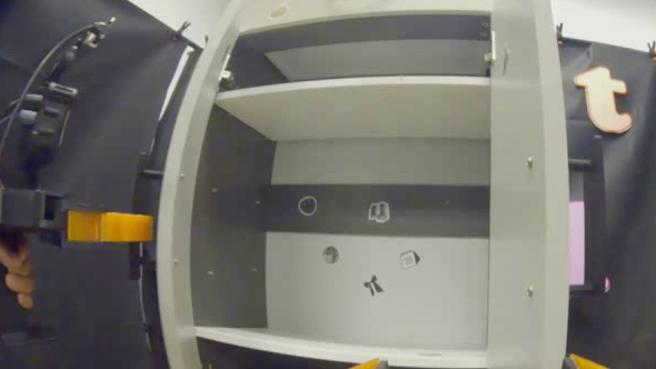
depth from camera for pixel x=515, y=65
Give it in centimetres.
28.3 centimetres.
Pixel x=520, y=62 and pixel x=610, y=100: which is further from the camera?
Pixel x=610, y=100.
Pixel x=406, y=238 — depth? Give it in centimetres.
73.1 centimetres.
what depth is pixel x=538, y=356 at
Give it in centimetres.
16.0 centimetres.
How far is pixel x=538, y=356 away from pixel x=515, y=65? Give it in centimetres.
28.2 centimetres.
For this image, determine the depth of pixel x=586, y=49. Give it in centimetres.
93.1 centimetres.
